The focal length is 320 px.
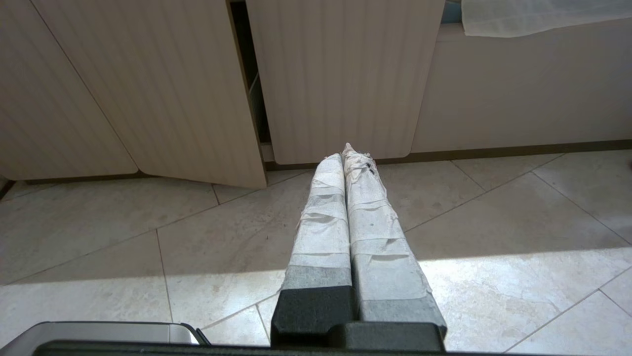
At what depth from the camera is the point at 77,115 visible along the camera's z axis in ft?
2.664

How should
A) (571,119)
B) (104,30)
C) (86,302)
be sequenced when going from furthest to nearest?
(571,119)
(86,302)
(104,30)

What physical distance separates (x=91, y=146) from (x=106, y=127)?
9.6 cm

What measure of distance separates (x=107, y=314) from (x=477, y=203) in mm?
990

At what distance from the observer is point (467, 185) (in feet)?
3.097

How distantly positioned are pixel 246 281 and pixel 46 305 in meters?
0.482

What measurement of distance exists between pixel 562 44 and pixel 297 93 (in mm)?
650

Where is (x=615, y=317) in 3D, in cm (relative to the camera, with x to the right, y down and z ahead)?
(64.7, 30.2, 68.3)

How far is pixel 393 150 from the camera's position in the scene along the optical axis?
955mm

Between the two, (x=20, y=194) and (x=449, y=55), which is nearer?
(x=449, y=55)

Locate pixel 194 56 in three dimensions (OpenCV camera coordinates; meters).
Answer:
(-0.284, -0.279, 0.717)

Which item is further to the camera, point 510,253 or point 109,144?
point 109,144

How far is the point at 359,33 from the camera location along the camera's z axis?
69.6 cm

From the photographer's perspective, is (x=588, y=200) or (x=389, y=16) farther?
(x=588, y=200)

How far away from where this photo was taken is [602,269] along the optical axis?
2.483 ft

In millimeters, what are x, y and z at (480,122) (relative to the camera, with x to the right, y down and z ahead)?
(468, -162, 913)

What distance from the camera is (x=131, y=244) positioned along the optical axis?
2.810 feet

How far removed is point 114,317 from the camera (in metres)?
0.729

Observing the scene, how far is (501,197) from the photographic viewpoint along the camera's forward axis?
2.989 ft

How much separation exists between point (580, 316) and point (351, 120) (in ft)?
2.268

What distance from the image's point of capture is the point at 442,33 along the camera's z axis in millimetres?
730

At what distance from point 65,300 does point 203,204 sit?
39.4 cm

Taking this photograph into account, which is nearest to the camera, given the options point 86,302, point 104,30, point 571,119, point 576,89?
point 104,30
